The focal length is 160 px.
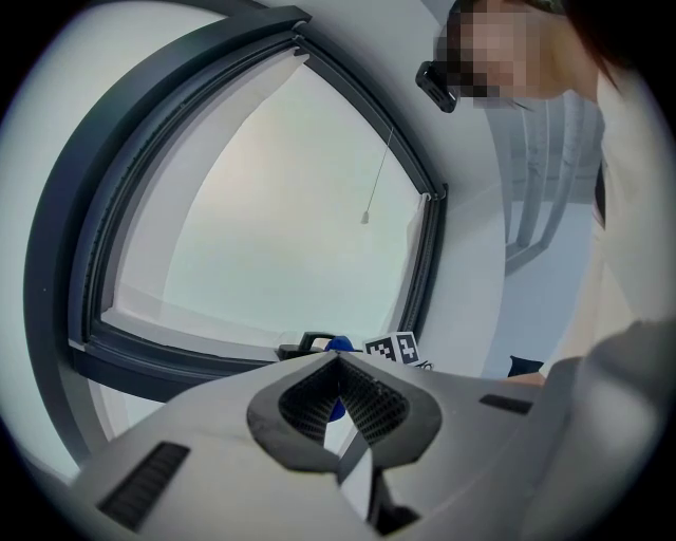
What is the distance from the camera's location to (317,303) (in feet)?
1.234

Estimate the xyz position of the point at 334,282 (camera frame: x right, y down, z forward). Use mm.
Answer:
(-6, 27, 401)

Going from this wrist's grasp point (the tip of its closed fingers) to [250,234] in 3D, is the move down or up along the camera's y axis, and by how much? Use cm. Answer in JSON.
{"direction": "up", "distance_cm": 12.4}

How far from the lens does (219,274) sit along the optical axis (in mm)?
244

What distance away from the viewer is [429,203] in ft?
2.094

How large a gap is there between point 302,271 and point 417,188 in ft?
2.083

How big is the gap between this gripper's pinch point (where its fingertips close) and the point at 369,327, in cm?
43.1

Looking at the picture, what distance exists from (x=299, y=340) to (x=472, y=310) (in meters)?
0.569

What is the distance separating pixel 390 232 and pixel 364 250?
14.4 cm

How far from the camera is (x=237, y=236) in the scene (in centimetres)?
25.7

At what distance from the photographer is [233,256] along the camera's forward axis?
0.257 m

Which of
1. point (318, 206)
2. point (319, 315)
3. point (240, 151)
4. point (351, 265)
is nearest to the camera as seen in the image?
point (240, 151)

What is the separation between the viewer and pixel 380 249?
0.503 m

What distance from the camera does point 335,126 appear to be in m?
0.349

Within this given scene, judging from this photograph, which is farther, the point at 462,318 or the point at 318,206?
the point at 462,318

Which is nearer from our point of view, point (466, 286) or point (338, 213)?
point (338, 213)

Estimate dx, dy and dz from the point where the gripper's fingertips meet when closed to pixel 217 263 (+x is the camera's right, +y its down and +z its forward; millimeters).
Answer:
(-217, -68, 130)

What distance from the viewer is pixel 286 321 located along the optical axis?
33.3 centimetres

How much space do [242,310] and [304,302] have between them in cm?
13.4

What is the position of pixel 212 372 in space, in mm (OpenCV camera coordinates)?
(-194, 157, 187)

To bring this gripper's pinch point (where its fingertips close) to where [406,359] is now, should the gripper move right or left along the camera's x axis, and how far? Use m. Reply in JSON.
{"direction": "right", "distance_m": 0.110}

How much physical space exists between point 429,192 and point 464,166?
0.210 metres

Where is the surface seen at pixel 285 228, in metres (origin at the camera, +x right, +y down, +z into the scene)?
(-0.105, -0.089, 0.312)

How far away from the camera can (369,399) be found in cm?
7.1

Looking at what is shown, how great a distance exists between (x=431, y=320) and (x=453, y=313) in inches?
3.45

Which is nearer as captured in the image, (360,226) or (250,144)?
(250,144)

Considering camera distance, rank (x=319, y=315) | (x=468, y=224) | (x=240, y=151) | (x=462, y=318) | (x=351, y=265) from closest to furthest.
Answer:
(x=240, y=151)
(x=319, y=315)
(x=351, y=265)
(x=462, y=318)
(x=468, y=224)
